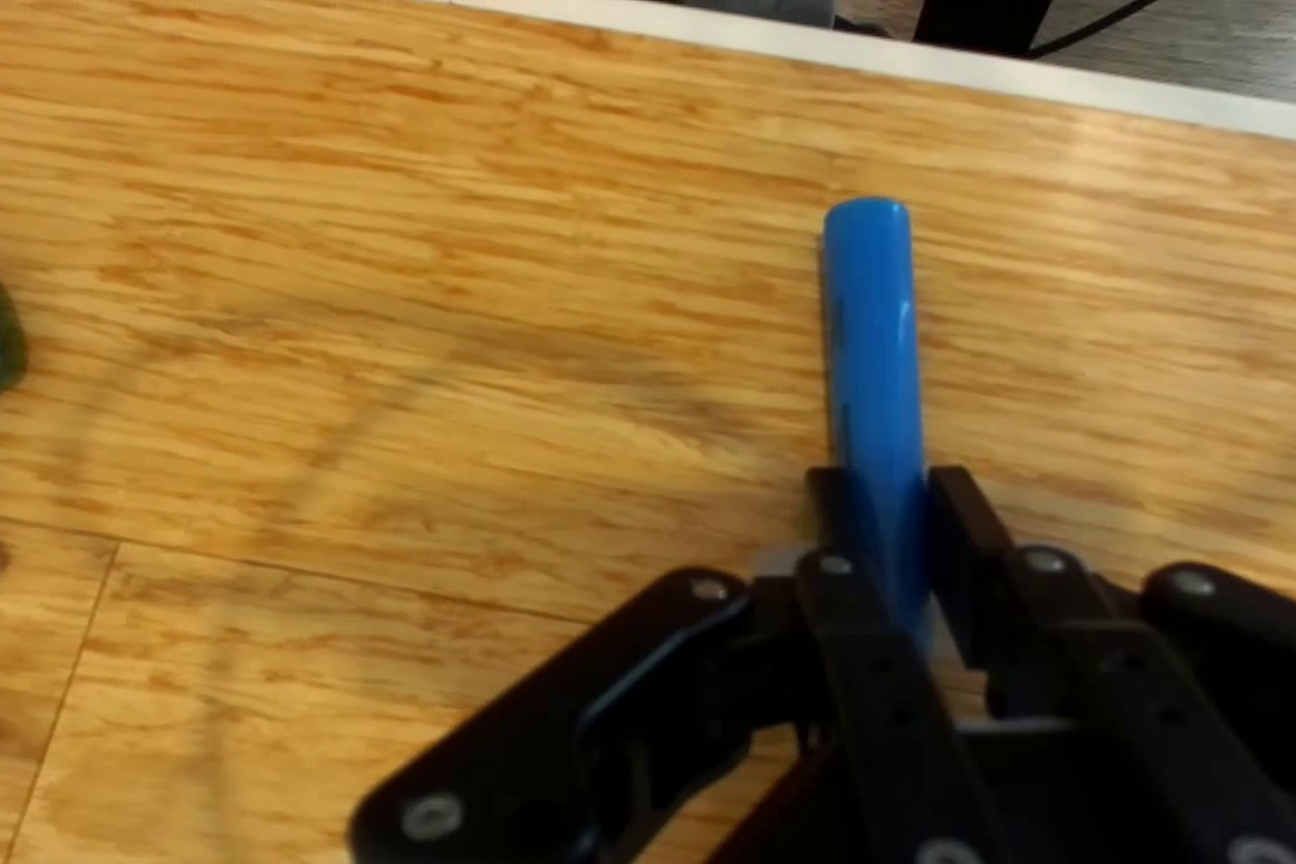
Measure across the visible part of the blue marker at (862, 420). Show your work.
Actual span ≈ 1.8 cm
Opposite edges: (829, 422), (922, 417)
Span in pixels = √((922 - 829)² + (422 - 417)²) = 93 px
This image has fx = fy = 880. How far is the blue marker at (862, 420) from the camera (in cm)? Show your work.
Distance from the camera = focal length · actual span / span in pixels = 880 · 1.8 / 93 = 17.0 cm
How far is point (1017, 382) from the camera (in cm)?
18.8
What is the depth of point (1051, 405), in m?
0.186
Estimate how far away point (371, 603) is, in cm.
17.6
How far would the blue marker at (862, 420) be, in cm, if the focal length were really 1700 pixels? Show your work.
Distance from the camera = focal length · actual span / span in pixels = 1700 · 1.8 / 93 = 32.9 cm
